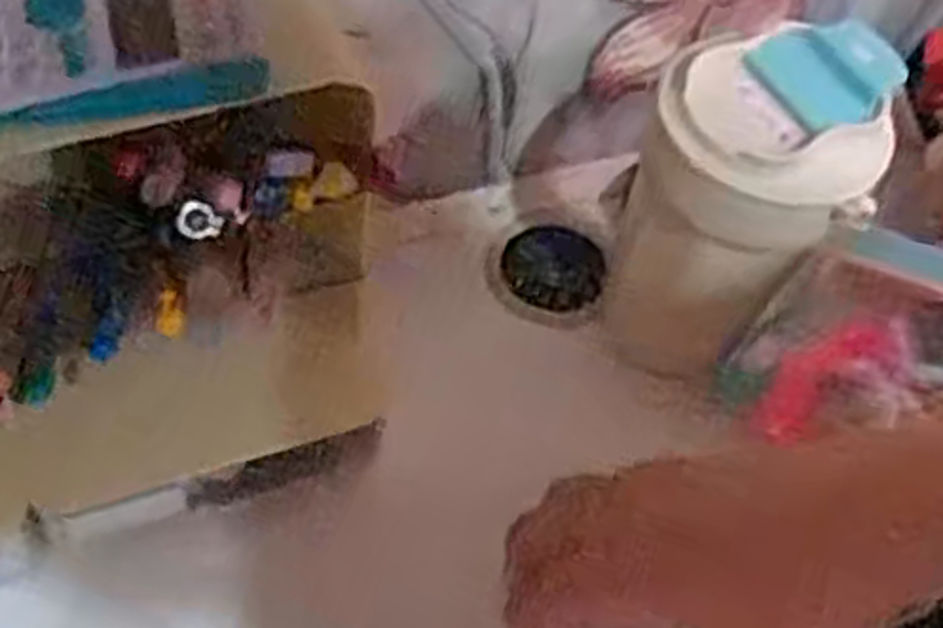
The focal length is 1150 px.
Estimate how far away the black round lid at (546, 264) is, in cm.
58.1
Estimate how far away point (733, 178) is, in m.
0.446
